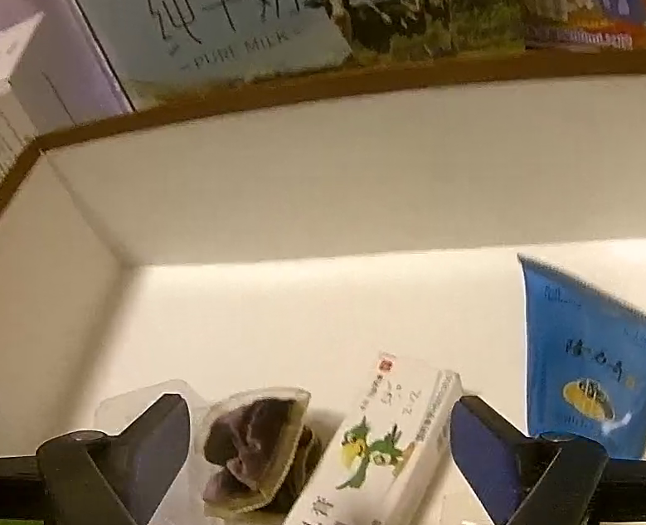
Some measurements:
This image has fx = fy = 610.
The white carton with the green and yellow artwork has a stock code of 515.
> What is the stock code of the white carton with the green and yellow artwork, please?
The stock code of that carton is 515.
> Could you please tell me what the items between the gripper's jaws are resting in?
A white open box or bin
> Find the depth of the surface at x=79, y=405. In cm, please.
33.6 cm
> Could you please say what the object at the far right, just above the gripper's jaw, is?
It is a blue tube-like package with dark writing and a yellow oval on it.
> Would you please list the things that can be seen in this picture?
There is a blue tube, a white carton with green and yellow artwork, a dark item in clear wrapping, some printed cartons at the top, and two black gripper jaws.
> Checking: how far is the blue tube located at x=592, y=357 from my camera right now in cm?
15.1 cm
